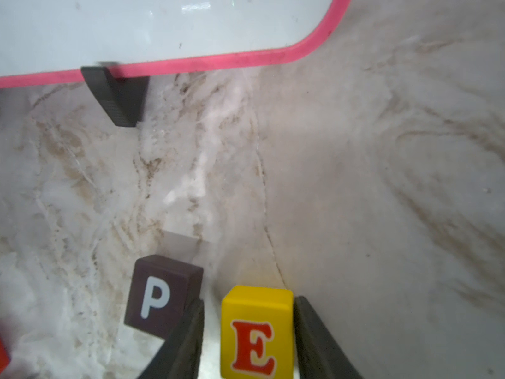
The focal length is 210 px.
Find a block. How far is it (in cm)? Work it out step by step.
Location: (257, 319)
Opposite edges: (221, 332), (293, 332)
Size in the image = 293 − 221 = 72 px
Real size ≈ 2.8 cm
Distance from the camera = focal length × real size / size in the image = 210 × 2.8 / 72 = 8.2 cm
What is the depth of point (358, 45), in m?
0.105
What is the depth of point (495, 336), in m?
0.081
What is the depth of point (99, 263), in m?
0.124
